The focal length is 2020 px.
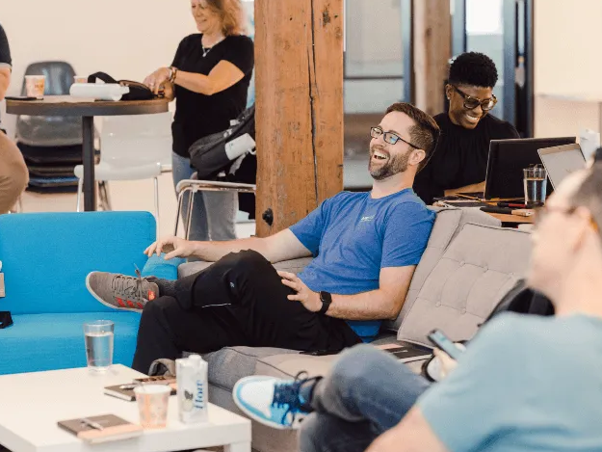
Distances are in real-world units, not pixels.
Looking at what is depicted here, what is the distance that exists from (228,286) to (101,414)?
4.37ft

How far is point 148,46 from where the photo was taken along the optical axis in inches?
568

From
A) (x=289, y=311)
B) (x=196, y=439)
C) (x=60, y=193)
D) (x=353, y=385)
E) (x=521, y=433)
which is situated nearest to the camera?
(x=521, y=433)

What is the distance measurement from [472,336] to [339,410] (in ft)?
5.64

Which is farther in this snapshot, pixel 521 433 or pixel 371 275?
pixel 371 275

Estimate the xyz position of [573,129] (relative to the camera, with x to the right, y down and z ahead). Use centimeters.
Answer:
(220, -78, 1627)

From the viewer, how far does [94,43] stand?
14.2 m

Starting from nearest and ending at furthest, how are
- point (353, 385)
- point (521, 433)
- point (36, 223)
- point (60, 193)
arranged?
point (521, 433) → point (353, 385) → point (36, 223) → point (60, 193)

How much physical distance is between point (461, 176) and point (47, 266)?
2.25 meters

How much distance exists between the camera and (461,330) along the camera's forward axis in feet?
19.0

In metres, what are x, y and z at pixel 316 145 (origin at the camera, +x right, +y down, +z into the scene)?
(0.06, -0.31, 7.77)

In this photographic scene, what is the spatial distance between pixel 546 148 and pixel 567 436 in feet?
16.1

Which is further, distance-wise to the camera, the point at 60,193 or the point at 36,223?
the point at 60,193

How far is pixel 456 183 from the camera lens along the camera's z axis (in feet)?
29.1

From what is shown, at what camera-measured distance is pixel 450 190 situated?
8.81m

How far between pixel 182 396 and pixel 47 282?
2.59m

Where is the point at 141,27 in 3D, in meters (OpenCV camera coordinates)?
(-1.14, -1.41, 14.39)

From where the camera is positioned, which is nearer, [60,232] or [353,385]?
[353,385]

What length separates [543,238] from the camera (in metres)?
2.95

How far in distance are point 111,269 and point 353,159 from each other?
27.6 feet

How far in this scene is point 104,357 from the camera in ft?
18.8

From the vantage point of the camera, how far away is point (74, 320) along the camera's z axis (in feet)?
22.9

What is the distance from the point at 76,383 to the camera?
556 centimetres
